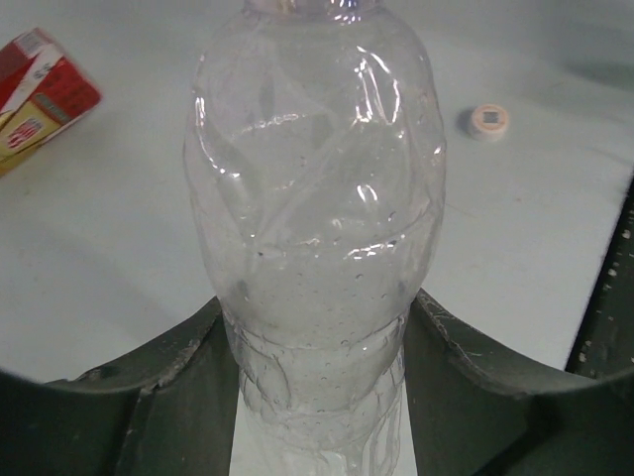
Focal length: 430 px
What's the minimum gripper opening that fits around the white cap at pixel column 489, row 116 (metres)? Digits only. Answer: 0.032
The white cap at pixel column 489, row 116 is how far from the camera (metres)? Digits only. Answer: 0.352
